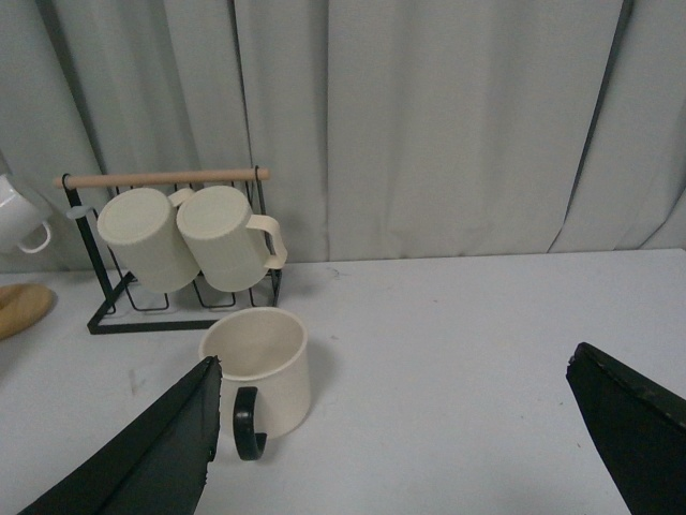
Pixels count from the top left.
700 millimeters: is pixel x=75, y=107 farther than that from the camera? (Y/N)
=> N
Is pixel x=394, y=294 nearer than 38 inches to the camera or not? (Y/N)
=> Y
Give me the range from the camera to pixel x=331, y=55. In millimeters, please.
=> Close to 465 millimeters.
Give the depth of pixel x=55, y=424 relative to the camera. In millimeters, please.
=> Pixel x=55, y=424 sits about 404 millimeters away.
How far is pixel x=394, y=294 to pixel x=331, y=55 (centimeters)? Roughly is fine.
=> I'd say 30 centimeters.
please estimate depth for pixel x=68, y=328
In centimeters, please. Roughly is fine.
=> 53 centimeters from the camera.
